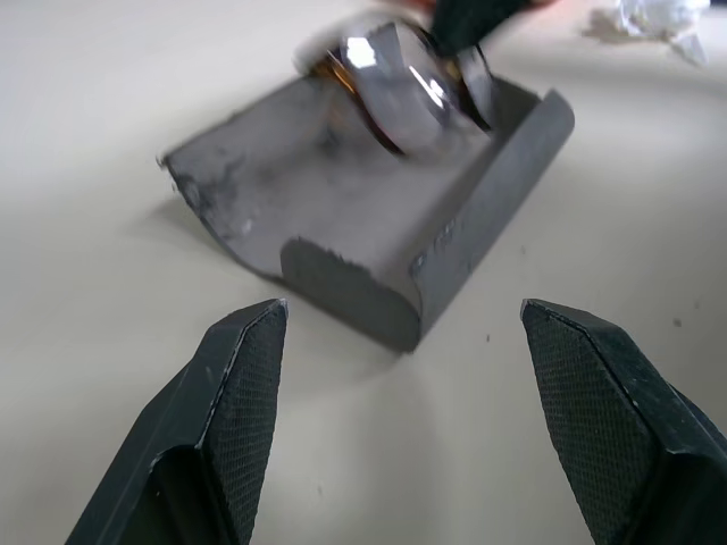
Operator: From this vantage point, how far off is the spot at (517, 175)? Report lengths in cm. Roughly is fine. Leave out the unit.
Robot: 18
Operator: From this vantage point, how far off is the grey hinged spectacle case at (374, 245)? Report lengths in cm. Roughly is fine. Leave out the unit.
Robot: 18
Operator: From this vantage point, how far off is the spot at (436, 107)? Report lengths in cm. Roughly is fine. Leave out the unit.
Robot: 18
